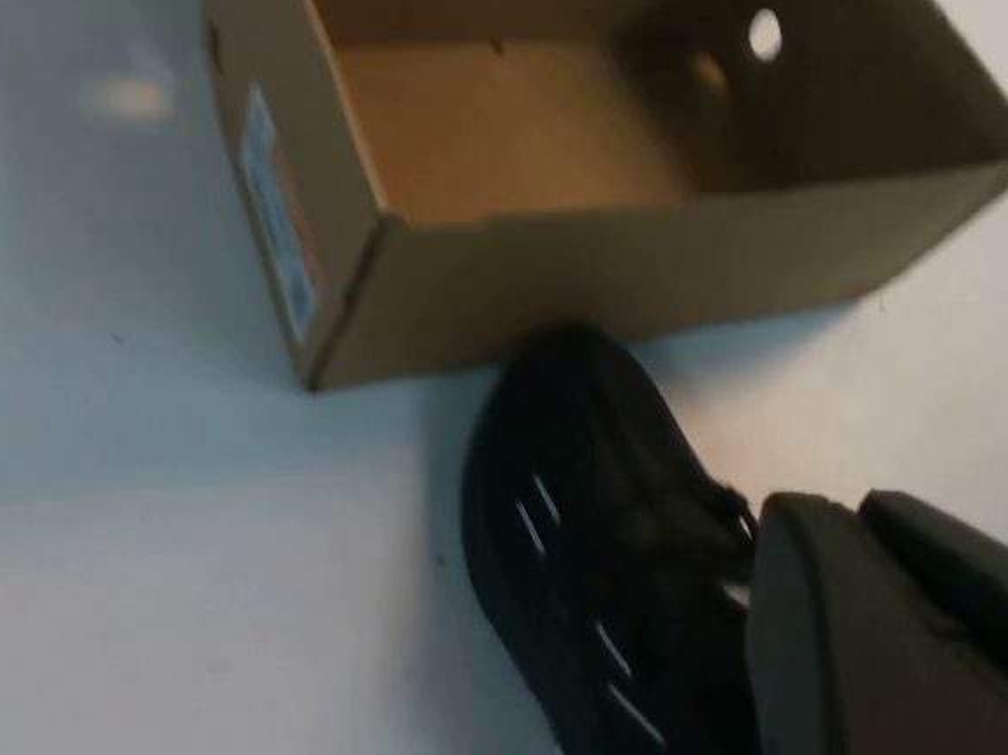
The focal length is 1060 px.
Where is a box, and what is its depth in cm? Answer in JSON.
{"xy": [642, 122], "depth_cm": 59.3}
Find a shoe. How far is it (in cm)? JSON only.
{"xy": [611, 553], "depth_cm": 37.5}
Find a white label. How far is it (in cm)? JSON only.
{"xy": [278, 213], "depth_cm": 43.9}
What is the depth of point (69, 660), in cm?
36.8
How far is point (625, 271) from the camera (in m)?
0.432
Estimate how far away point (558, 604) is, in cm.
37.9
